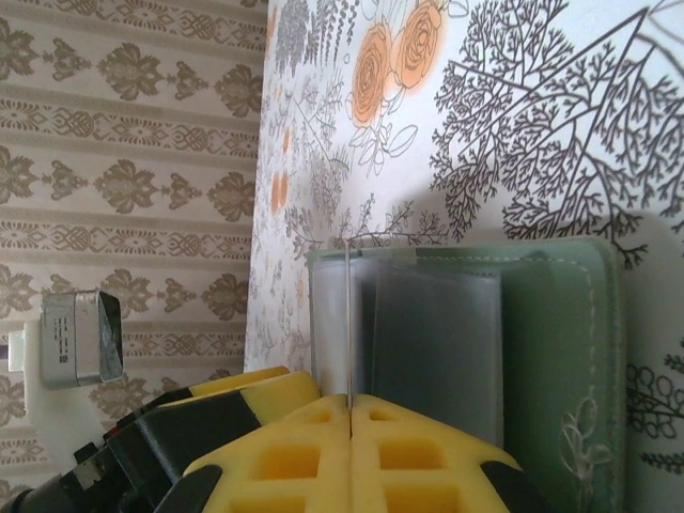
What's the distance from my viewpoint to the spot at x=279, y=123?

Approximately 370mm.

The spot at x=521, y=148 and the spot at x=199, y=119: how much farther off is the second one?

Approximately 459mm.

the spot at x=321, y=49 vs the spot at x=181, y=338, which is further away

The spot at x=181, y=338.

